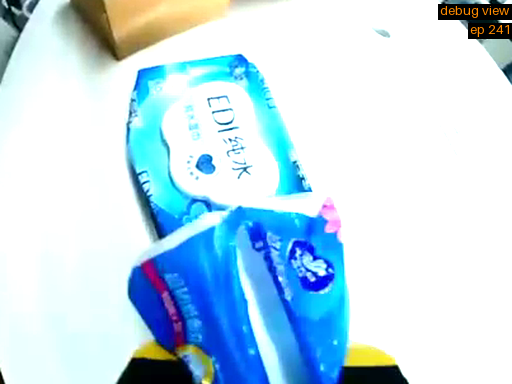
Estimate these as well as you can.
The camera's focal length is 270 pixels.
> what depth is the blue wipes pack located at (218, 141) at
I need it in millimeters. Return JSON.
{"estimate_mm": 186}
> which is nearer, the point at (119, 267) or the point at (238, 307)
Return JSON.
{"estimate": "point at (238, 307)"}
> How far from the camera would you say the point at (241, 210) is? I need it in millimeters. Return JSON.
{"estimate_mm": 93}
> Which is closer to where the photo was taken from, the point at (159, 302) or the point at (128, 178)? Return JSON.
{"estimate": "point at (159, 302)"}
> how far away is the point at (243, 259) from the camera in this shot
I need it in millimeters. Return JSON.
{"estimate_mm": 84}
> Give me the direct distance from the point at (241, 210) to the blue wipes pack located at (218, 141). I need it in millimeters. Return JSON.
{"estimate_mm": 104}
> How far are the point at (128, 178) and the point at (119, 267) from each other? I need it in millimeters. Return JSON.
{"estimate_mm": 71}
